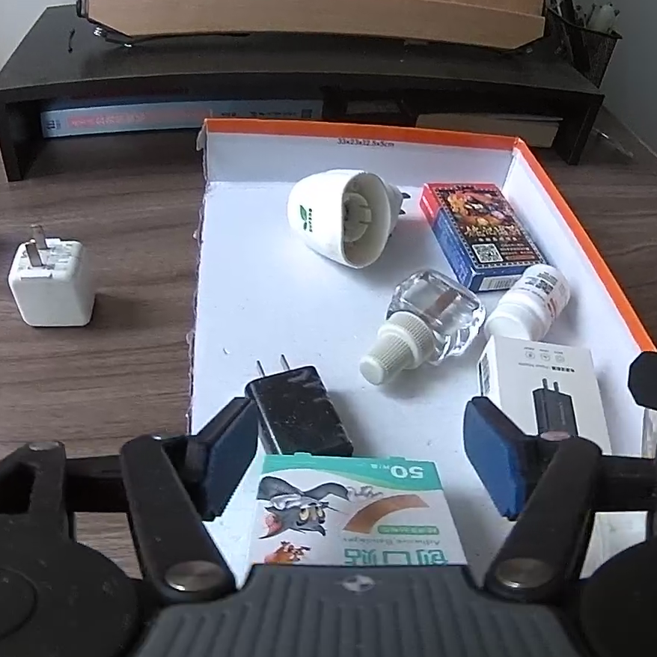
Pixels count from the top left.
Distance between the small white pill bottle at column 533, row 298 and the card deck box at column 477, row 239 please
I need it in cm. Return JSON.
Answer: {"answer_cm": 6.6}
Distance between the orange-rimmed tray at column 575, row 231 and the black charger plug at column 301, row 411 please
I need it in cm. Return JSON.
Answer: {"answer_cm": 20.3}
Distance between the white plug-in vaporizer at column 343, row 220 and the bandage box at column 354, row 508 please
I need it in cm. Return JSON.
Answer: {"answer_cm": 15.8}
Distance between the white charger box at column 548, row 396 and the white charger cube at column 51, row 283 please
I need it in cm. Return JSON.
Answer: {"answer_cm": 25.0}
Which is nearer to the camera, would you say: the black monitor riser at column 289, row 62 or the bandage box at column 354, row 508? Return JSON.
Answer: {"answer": "bandage box"}
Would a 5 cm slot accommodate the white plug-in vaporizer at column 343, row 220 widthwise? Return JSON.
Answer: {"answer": false}
